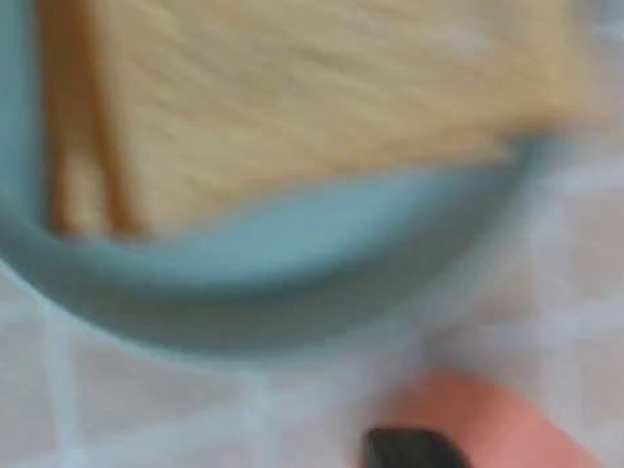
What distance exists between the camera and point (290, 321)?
283 millimetres

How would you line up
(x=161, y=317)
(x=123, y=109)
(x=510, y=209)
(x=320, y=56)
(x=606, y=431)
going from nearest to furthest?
(x=123, y=109) → (x=320, y=56) → (x=161, y=317) → (x=510, y=209) → (x=606, y=431)

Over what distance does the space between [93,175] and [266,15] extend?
0.159ft

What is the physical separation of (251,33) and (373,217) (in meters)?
0.088

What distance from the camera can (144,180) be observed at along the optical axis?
0.711 feet

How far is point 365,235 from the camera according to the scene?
304mm

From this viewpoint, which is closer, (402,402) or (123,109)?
(123,109)

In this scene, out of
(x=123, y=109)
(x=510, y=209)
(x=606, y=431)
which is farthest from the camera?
(x=606, y=431)

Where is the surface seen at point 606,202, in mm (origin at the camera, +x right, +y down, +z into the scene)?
(81, -9, 351)

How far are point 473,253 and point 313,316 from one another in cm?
4.5

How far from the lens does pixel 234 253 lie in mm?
284

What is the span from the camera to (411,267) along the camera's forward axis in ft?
0.991

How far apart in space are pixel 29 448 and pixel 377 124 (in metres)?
0.104

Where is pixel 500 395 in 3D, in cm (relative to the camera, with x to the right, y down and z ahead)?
(4.5, 3.9, 29.9)

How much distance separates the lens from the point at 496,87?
0.860 ft

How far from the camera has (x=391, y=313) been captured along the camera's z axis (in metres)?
0.292

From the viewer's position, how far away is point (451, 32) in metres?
0.255

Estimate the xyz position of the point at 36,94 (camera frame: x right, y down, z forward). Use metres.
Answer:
(-0.058, -0.030, 0.249)

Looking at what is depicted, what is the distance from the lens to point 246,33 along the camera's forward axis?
0.747ft

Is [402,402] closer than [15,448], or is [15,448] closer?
[15,448]

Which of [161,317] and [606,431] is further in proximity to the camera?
[606,431]

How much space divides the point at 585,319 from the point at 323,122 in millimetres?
142
